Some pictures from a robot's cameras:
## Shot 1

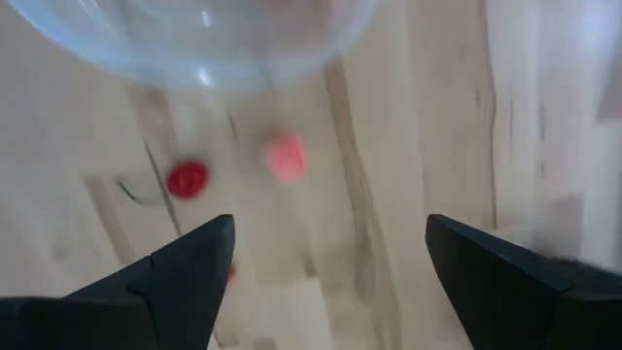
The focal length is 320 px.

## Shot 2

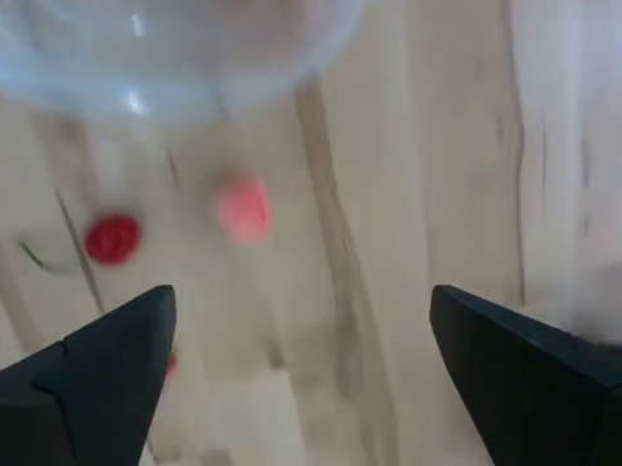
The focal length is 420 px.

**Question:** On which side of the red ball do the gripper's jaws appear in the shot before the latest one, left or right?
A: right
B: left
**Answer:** A

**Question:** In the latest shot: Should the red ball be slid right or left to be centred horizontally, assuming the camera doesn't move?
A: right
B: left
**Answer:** A

